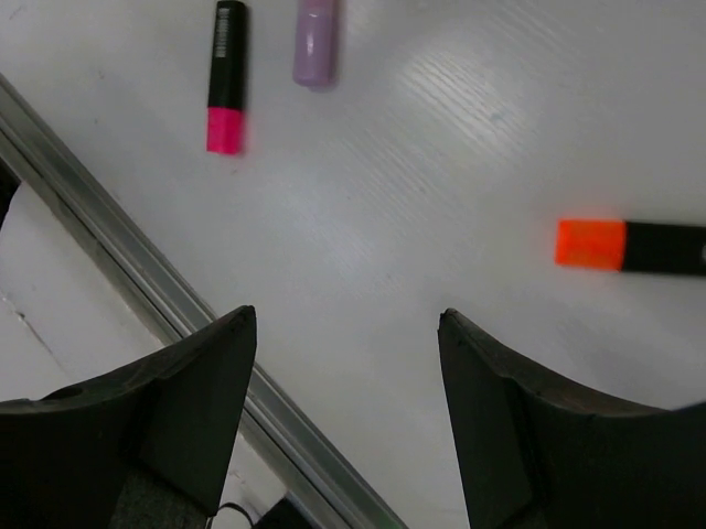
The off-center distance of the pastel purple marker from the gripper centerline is 26 millimeters left.
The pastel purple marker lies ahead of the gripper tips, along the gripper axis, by 200 millimeters.
